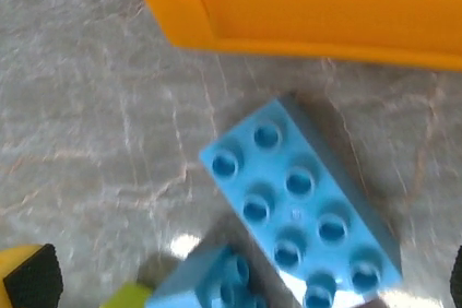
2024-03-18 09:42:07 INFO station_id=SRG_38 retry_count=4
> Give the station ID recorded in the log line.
The station ID is SRG_38.
> Does the light blue brick at pixel column 303, row 218 appear on the left or right relative to the tool tip? Answer in a sentence.
It's right for the light blue brick at pixel column 303, row 218.
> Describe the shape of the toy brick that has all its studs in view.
It is a rectangular block with round studs on top in two rows of four.
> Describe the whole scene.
Light blue toy bricks lie on a shiny grey surface with pale and brownish veins, with part of a lime green object beside them at the bottom. Part of an orange object with a raised edge is at the top, and something yellow is at the lower left. Dark gripper tips show at the left and right edges, and bright reflections shine on the surface.
> What is the projected distance from the fingertips to the light blue brick at pixel column 303, row 218 along the approach direction? Tell me briefly.
Around 0.030 m forward.
